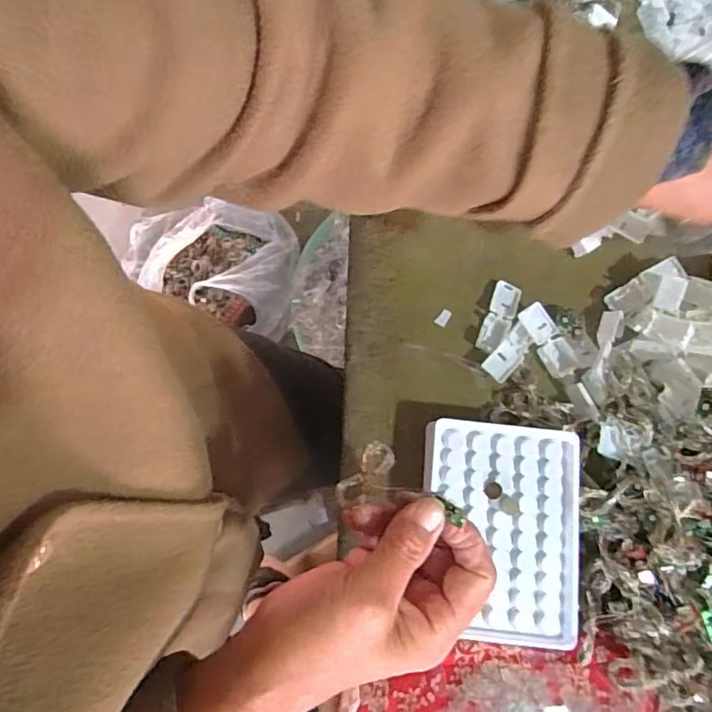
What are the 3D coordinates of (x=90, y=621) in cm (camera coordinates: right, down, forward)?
(-10.3, 10.3, 21.0)

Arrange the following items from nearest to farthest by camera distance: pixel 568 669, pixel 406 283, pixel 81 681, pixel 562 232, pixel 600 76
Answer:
pixel 81 681
pixel 600 76
pixel 562 232
pixel 568 669
pixel 406 283

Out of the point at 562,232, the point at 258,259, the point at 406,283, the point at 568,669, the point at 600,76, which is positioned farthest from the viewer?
the point at 258,259

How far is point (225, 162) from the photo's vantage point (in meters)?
0.222

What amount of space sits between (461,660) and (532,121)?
309 mm

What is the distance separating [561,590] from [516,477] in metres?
0.071

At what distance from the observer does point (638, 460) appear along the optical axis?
36.3 centimetres

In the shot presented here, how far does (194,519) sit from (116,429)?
6.3cm

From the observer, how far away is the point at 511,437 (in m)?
0.355

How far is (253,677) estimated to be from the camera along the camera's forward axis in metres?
0.244

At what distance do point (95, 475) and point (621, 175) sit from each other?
259mm

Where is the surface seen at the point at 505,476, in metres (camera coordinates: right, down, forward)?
(0.096, 0.078, 0.349)

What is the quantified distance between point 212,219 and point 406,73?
0.836 m

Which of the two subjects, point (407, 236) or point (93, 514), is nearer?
point (93, 514)

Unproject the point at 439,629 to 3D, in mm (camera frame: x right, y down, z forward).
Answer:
(39, 129, 256)

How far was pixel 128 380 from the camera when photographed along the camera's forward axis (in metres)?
0.217

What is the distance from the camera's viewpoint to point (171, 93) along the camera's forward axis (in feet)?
0.604

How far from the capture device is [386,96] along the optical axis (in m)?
0.217

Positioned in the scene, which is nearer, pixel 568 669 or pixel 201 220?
pixel 568 669

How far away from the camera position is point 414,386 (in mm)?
392

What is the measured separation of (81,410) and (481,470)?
24.1 centimetres

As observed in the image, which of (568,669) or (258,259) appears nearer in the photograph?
(568,669)

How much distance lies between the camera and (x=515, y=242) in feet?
1.364
